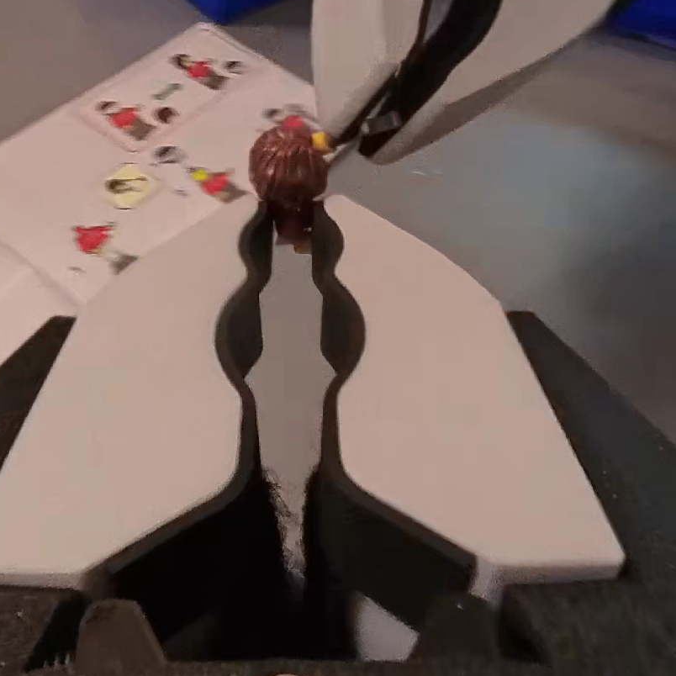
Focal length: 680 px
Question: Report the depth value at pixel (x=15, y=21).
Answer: About 37.0 cm

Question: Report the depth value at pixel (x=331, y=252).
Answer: About 11.0 cm

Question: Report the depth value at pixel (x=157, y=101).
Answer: About 35.1 cm

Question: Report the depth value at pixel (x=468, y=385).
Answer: About 8.7 cm

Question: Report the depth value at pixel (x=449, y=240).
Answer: About 33.3 cm

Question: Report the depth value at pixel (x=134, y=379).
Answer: About 8.5 cm

